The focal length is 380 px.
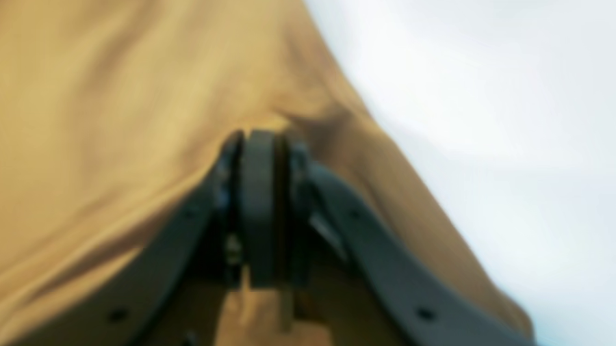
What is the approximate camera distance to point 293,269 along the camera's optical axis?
9.7cm

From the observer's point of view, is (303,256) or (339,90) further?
(339,90)

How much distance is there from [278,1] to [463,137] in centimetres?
10.8

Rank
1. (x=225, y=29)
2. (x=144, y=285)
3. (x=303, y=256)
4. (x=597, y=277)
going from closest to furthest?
1. (x=144, y=285)
2. (x=303, y=256)
3. (x=597, y=277)
4. (x=225, y=29)

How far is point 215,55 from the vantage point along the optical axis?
182 mm

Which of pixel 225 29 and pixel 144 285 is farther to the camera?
pixel 225 29

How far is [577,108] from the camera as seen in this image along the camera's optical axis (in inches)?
5.75

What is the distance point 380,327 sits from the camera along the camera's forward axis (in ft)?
0.202

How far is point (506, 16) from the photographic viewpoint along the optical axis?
0.157m

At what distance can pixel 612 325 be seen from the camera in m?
0.136

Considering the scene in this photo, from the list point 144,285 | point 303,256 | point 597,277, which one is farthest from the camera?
point 597,277

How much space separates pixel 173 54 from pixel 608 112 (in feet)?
0.602

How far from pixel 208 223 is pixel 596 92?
0.480 ft

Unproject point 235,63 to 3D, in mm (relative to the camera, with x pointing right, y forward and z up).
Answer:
(-35, 180, 52)

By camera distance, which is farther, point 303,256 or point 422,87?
point 422,87

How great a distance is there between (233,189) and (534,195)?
0.115 meters

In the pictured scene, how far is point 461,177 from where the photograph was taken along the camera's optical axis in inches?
6.00

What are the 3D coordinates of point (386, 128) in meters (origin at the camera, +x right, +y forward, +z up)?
(0.032, 0.161, 0.018)

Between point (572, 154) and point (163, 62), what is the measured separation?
0.181 m

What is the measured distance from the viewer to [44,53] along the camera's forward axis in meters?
0.225

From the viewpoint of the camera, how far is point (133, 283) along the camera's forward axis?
63mm

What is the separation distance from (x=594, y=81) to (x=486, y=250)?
0.236 ft

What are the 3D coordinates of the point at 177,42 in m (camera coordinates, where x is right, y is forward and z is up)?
(-0.066, 0.187, 0.066)
